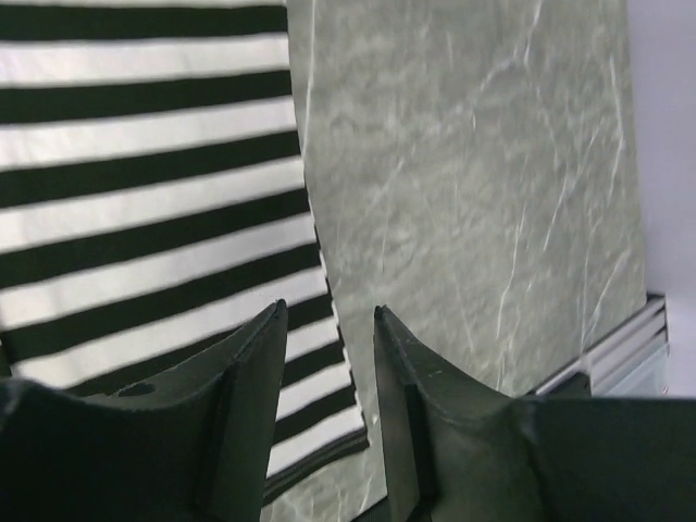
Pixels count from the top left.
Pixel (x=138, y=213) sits 24.1 centimetres from the camera.
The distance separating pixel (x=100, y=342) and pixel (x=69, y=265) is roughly 4.6 centimetres.
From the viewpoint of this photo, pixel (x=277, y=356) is 13.1 centimetres away.
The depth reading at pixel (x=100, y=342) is 23.8 centimetres.
